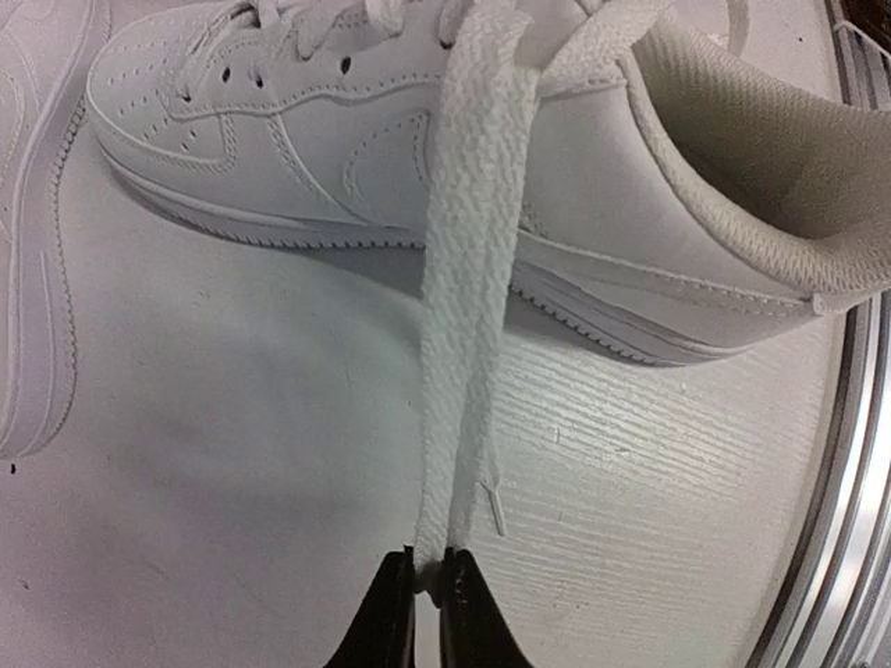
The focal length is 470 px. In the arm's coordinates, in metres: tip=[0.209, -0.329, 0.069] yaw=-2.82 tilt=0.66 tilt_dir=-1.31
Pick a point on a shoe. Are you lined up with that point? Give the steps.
Shoe: pixel (35, 395)
Going straight down, the gripper lands at: (435, 565)
Gap right in the picture ≈ -0.153 m
Gap up in the picture ≈ 0.034 m
Picture right, in the arm's axes = (cos(yaw), sin(yaw)) = (cos(-2.82), sin(-2.82)) = (-0.949, -0.316)
Picture up, in the arm's axes = (-sin(yaw), cos(yaw)) = (0.316, -0.949)
Move = gap right × picture right + gap up × picture up = -0.153 × (-0.949, -0.316) + 0.034 × (0.316, -0.949) = (0.156, 0.016) m
Target = tip + move = (0.209, -0.329) + (0.156, 0.016) = (0.365, -0.313) m
Length of the move = √(0.156² + 0.016²) = 0.157 m
Lined up (within 0.02 m)? 0.157 ≥ 0.02, so no
